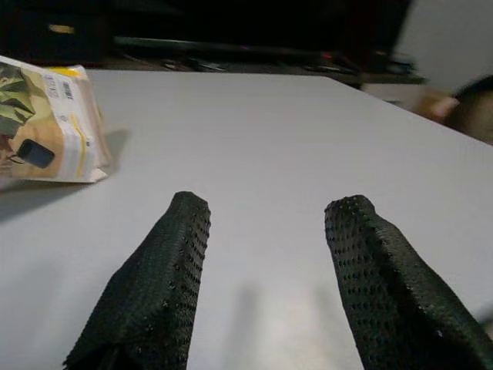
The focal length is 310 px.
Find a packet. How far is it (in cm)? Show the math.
Pixel: (45, 120)
Endpoints: (55, 68), (55, 181)
Apparent size = 181 − 68 = 113 px
Actual size ≈ 9.5 cm
Distance from the camera = focal length × actual size / apparent size = 310 × 9.5 / 113 = 26.1 cm
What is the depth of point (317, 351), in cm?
17.0
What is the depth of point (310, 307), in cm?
19.6
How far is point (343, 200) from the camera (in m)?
0.094
